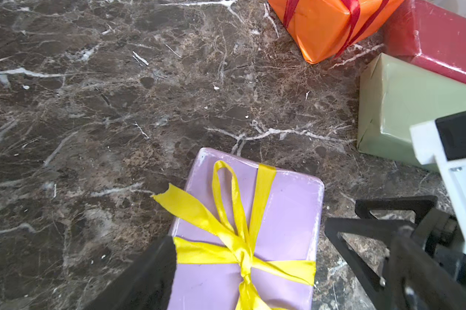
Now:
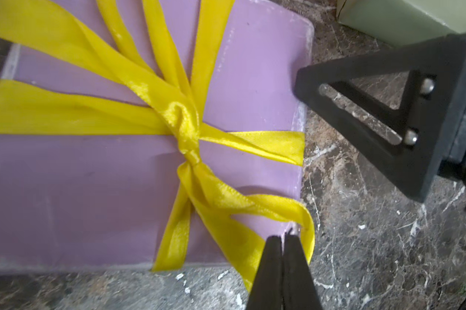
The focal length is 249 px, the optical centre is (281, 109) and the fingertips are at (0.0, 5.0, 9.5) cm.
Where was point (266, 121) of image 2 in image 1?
[290, 254]
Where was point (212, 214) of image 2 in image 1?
out of view
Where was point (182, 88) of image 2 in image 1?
[245, 237]
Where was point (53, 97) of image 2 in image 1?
[189, 244]
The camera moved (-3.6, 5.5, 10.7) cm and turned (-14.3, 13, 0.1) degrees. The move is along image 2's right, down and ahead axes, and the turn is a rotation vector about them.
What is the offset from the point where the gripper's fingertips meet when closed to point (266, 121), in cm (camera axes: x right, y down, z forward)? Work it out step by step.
Same point in image 1: (290, 254)
Lens distortion: small, but non-square pixels can throw off triangulation
Estimated depth ≈ 12.8 cm
Right of the camera = (x − centre x) × depth ÷ focal length = (266 − 281) × 12.8 ÷ 249 = -0.8 cm
Down from the camera = (y − centre y) × depth ÷ focal length = (121 − 109) × 12.8 ÷ 249 = 0.6 cm
From the fingertips = (right, down, depth) − fingertips = (-0.8, 0.6, 12.8) − (0.0, 5.0, 9.5) = (-0.8, -4.4, 3.3) cm
Between the fingers? no
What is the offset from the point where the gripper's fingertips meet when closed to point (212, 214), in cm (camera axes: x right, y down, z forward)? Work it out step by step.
Same point in image 1: out of view, so can't triangulate
Estimated depth ≈ 9.9 cm
Right of the camera ≈ -2.7 cm
Down from the camera ≈ 3.9 cm
From the fingertips = (right, down, depth) − fingertips = (-2.7, 3.9, 9.9) − (0.0, 5.0, 9.5) = (-2.7, -1.1, 0.4) cm
Between the fingers? maybe
